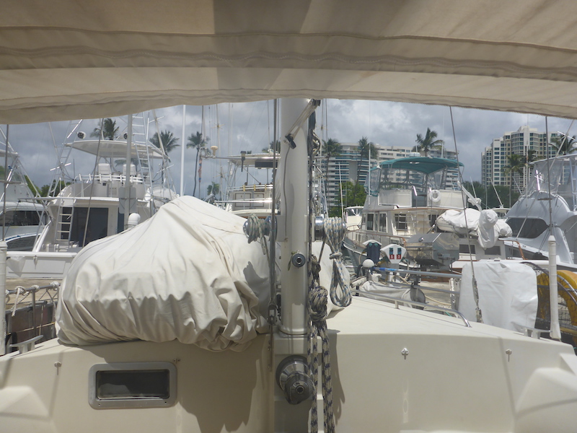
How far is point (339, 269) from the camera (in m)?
1.965
